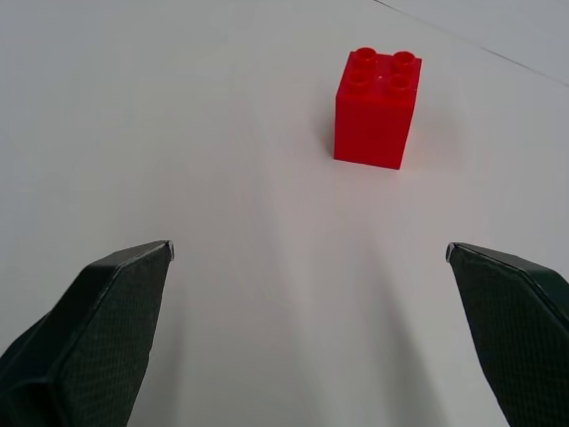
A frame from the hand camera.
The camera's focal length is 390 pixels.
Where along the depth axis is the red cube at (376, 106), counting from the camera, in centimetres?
15.4 centimetres
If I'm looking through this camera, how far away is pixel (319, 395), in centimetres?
12.1 centimetres
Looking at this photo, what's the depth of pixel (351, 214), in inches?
6.4 inches
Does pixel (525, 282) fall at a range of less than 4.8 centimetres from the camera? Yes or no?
no
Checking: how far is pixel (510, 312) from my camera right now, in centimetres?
7.3 centimetres
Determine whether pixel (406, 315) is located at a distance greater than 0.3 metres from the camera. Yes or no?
no
